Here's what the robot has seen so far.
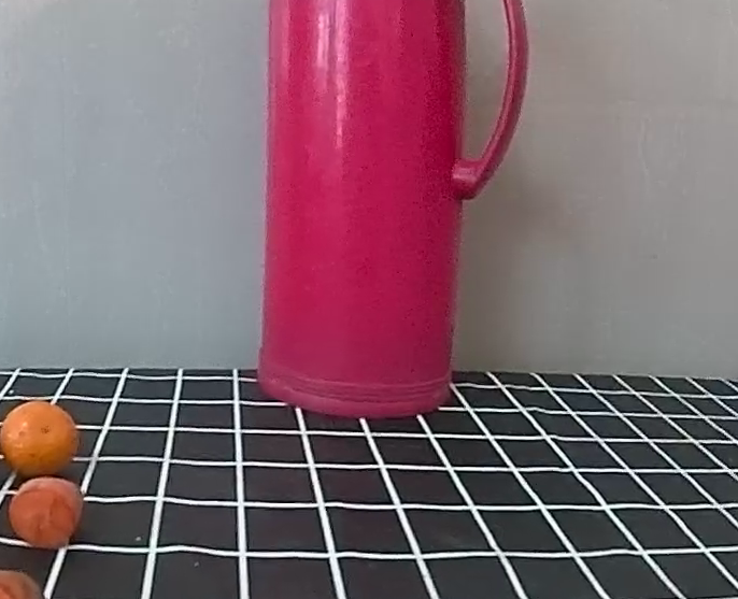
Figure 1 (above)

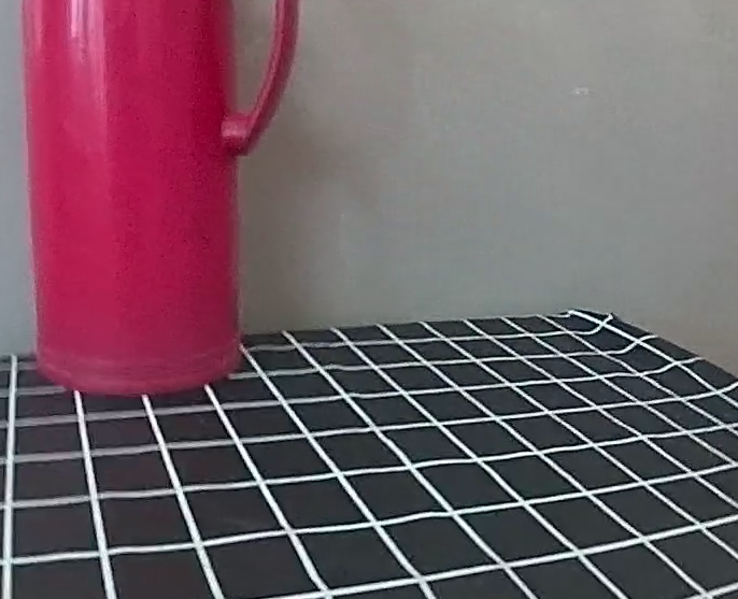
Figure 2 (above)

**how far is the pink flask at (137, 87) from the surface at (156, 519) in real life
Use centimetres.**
23.7 centimetres

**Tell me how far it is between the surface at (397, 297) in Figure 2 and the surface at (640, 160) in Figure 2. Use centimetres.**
28.1 centimetres

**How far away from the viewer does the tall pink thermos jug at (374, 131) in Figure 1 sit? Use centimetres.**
47.3 centimetres

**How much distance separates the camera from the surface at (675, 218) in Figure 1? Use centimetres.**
64.5 centimetres

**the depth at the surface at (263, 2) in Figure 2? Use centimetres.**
53.9 centimetres

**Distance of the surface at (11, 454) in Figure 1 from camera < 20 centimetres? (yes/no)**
No

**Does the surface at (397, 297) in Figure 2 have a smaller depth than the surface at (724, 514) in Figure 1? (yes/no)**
No

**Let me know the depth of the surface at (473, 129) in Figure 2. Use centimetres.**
63.7 centimetres

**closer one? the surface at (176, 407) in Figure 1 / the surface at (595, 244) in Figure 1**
The surface at (176, 407) in Figure 1

